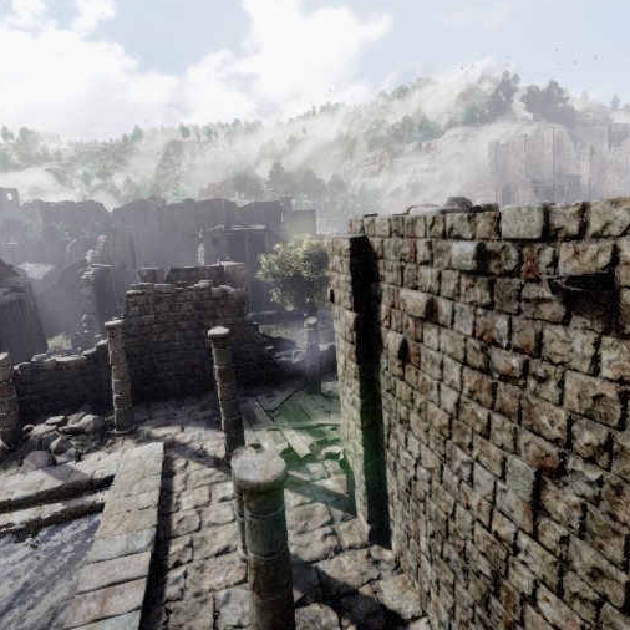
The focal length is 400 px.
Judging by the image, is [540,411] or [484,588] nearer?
[540,411]

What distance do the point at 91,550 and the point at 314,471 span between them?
18.2ft

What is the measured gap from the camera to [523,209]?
13.5 ft

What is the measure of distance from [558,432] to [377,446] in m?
4.87

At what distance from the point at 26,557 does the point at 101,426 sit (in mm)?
5056

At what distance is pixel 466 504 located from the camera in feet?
19.2

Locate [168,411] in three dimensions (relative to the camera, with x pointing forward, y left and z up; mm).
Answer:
(15738, 5728, -3689)

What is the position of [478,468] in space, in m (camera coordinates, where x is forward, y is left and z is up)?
(5.49, -2.14, -1.99)

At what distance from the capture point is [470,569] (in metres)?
6.00

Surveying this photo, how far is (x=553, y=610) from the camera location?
4633 millimetres

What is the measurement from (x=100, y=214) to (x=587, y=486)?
84.9 meters

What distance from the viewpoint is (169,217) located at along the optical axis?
5486 centimetres

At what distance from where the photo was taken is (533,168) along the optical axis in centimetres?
6508

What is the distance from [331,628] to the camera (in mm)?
7290

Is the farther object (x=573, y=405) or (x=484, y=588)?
(x=484, y=588)

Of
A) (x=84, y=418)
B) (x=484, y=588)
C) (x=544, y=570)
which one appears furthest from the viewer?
(x=84, y=418)

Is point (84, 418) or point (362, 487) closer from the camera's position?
point (362, 487)

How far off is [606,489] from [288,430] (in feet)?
34.2

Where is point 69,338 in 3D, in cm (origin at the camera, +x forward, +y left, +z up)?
(3458, 2160, -190)

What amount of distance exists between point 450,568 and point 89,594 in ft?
21.0

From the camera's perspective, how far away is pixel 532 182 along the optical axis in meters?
57.1

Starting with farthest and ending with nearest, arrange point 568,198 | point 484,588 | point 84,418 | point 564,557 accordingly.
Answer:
point 568,198 > point 84,418 > point 484,588 > point 564,557

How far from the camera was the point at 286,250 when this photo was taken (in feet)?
105
